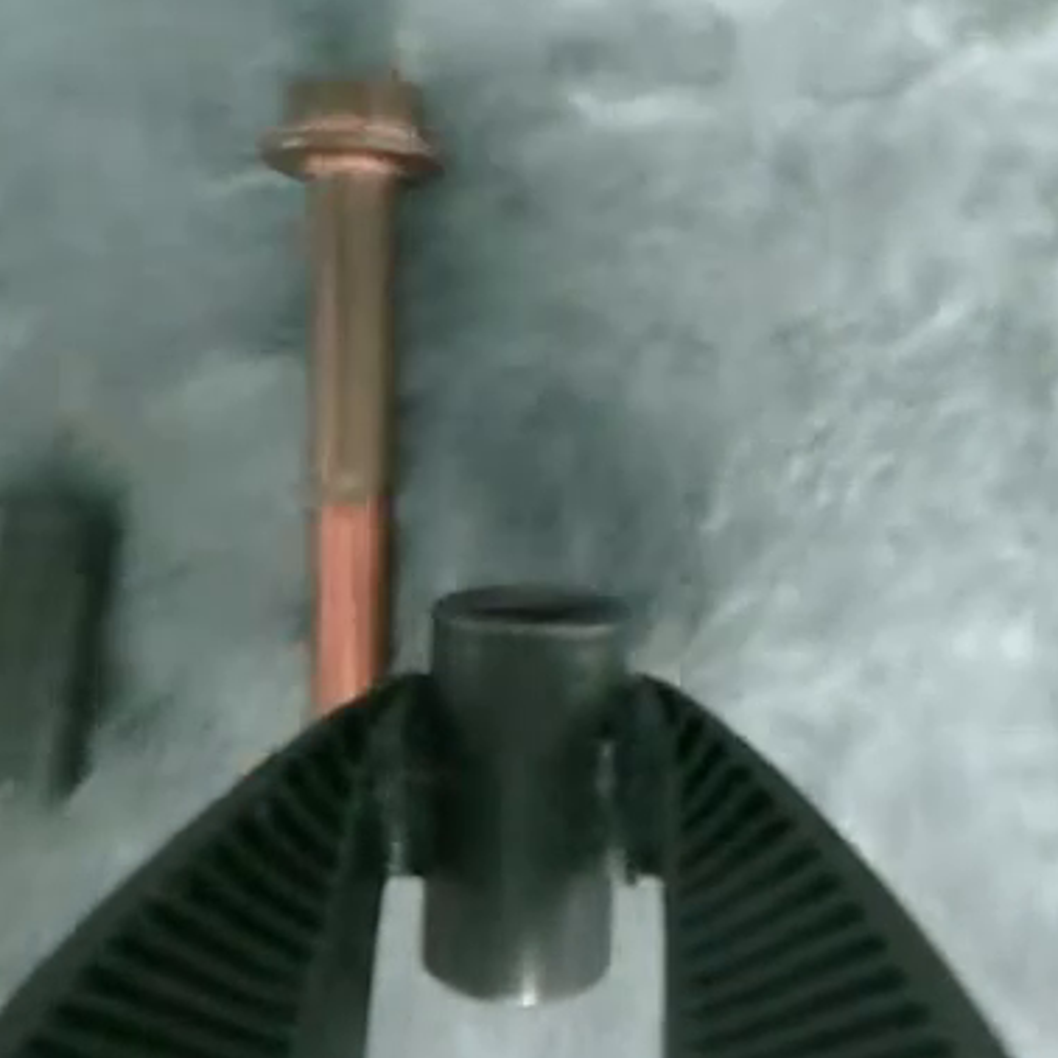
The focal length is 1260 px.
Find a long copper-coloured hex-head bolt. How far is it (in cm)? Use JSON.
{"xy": [348, 373], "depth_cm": 15.1}
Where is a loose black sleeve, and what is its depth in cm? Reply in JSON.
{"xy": [32, 639], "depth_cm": 15.4}
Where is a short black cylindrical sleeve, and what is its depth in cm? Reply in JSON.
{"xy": [522, 779], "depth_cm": 11.3}
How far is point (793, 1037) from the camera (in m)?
0.084
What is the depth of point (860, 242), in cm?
15.1
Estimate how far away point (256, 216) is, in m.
0.159
